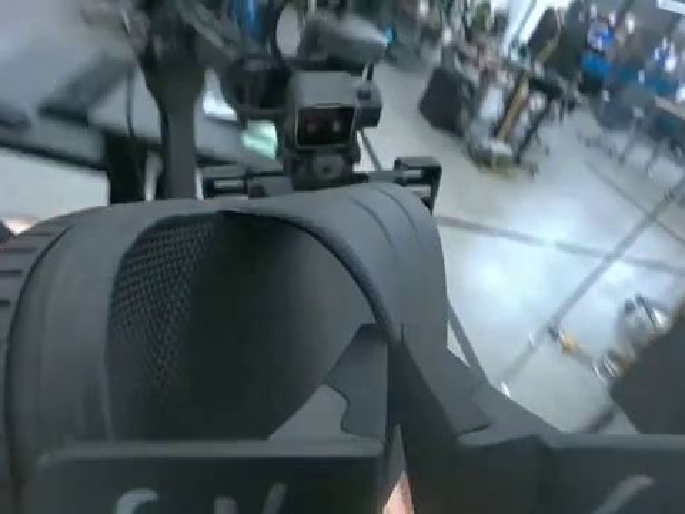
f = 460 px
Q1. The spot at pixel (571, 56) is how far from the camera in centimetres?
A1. 440 cm

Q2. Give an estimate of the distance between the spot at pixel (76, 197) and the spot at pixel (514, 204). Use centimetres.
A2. 346 cm

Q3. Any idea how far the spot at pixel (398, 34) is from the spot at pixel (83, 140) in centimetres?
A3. 587 cm

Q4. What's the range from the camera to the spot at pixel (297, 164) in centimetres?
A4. 36 cm

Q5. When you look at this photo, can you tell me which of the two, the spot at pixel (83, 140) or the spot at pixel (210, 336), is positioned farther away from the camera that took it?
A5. The spot at pixel (83, 140)

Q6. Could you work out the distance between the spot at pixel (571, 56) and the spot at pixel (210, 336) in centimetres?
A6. 520 cm

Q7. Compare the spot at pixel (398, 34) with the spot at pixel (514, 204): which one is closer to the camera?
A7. The spot at pixel (514, 204)

